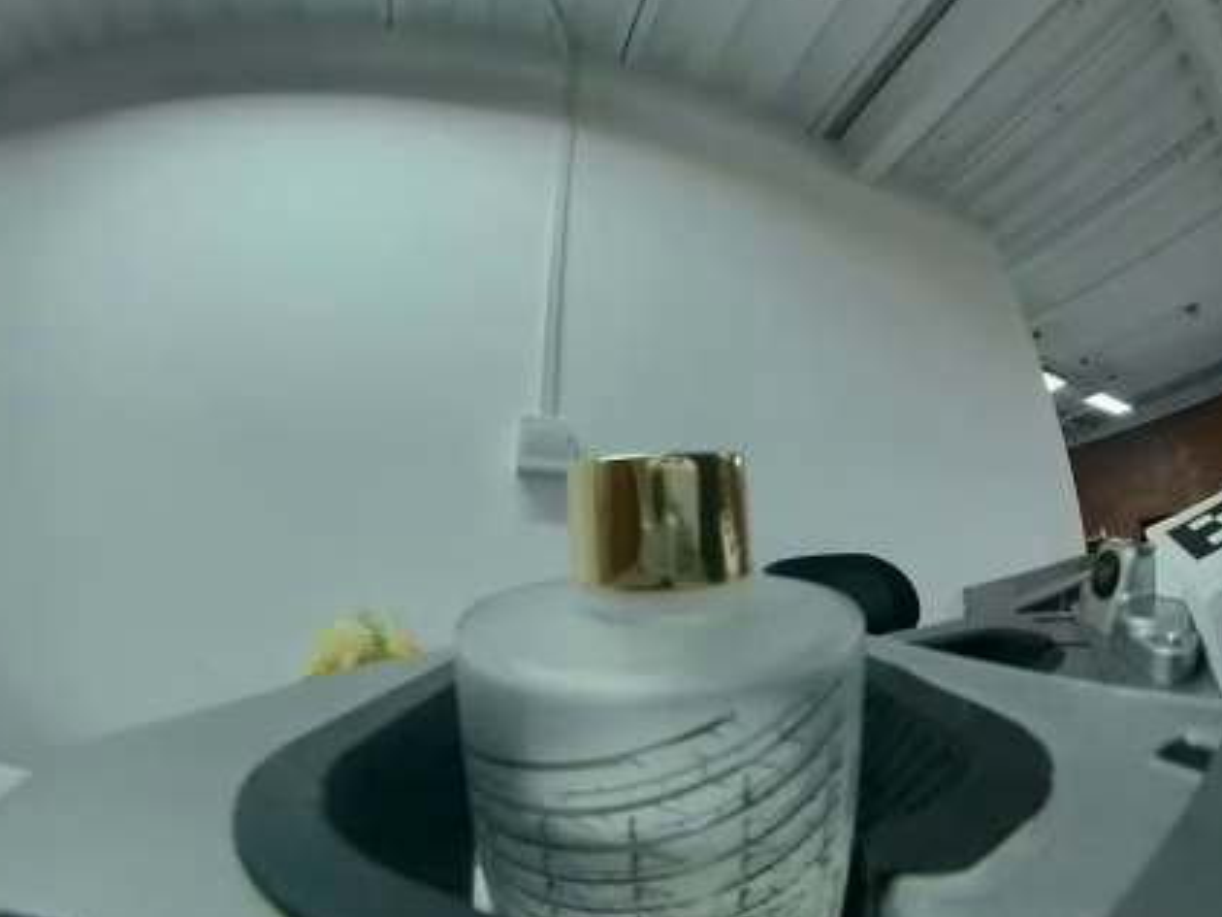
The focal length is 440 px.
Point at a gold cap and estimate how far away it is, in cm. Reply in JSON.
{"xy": [656, 522], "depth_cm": 7.0}
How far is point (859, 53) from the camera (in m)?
1.10
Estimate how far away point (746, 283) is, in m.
0.91
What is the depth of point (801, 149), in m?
1.16
